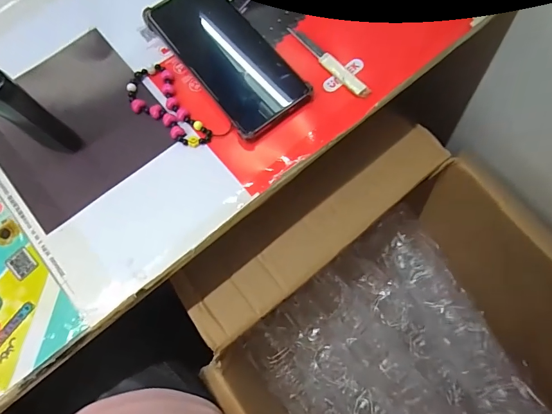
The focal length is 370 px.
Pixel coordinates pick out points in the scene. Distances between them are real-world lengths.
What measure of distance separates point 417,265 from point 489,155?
215 millimetres

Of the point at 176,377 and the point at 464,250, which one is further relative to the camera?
the point at 464,250

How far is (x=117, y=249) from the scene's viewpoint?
29.9cm

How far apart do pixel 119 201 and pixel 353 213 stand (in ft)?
0.827

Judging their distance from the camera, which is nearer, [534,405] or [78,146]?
[78,146]

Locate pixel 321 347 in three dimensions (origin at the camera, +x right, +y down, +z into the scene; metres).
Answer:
(0.076, 0.233, 0.612)

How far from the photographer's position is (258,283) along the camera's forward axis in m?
0.402

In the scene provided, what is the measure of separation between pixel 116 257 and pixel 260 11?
269 mm

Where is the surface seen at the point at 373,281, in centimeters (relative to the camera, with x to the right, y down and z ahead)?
(17.1, 13.2, 65.0)

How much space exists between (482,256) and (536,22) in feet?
1.039

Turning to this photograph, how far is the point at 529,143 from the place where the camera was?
0.529 meters

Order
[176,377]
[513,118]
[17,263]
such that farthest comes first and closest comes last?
[513,118] > [176,377] > [17,263]

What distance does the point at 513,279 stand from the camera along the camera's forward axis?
0.530 meters

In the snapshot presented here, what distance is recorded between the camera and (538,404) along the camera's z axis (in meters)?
0.534

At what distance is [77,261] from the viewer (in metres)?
0.296

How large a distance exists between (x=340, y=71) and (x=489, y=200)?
251mm

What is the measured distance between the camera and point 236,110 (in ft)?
1.244

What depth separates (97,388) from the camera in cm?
41.9

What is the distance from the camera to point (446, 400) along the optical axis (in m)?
0.614

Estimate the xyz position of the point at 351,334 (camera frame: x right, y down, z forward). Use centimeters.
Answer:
(12.7, 21.6, 62.5)

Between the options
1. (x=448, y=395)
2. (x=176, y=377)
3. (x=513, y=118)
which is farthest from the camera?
(x=448, y=395)

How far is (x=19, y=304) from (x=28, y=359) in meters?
0.042

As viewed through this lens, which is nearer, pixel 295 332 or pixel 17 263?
pixel 17 263
